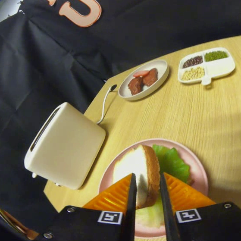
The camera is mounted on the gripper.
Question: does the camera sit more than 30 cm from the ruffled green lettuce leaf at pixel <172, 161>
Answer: No.

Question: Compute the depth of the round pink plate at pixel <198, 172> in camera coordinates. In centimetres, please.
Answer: Close to 16.2 cm.

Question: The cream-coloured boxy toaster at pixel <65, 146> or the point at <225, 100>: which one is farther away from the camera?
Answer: The cream-coloured boxy toaster at pixel <65, 146> sits farther back.

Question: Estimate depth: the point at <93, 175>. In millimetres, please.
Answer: That's 349 mm.

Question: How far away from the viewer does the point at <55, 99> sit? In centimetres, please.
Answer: Depth: 105.6 cm.

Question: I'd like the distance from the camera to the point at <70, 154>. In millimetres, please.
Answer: Looks like 326 mm.

